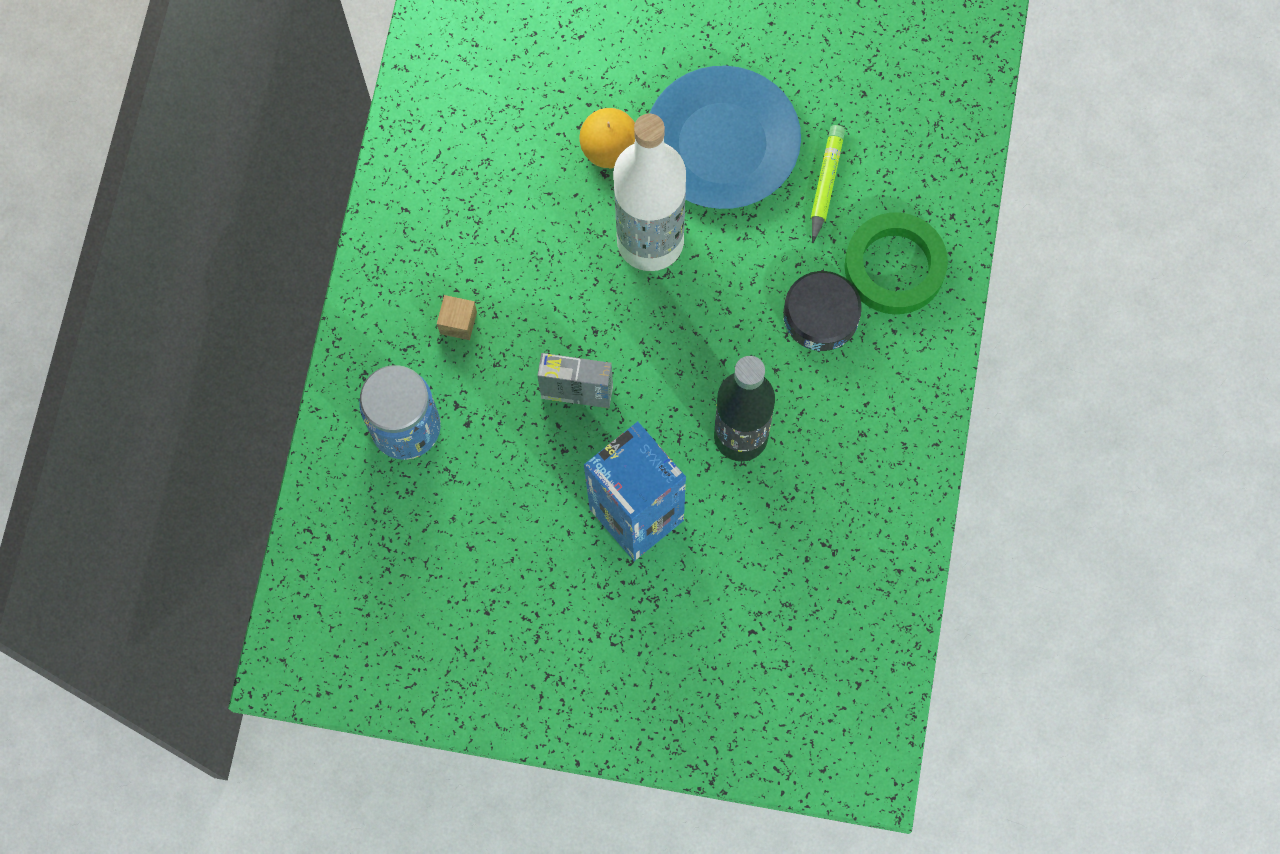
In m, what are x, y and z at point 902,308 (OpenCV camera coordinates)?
(0.291, -0.132, 2.305)

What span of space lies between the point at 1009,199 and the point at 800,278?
1.007 metres

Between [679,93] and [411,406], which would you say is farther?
[679,93]

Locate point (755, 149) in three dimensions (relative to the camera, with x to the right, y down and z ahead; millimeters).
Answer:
(132, -318, 2377)

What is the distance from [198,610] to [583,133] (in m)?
0.813

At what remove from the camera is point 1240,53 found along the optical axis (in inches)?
128.99

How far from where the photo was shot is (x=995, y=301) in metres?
3.162

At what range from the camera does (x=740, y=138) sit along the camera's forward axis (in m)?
2.381

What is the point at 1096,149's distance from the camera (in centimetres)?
323.2

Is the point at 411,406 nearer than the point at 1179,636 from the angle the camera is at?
Yes

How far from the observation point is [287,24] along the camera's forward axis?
2.591 metres

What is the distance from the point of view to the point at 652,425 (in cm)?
228.8

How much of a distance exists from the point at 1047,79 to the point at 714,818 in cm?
126.7

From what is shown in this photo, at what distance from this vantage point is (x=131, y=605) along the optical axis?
7.693 feet

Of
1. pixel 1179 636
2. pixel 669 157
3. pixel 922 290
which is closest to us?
pixel 669 157

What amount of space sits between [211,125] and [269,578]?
51.9 centimetres

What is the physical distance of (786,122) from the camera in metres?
2.373
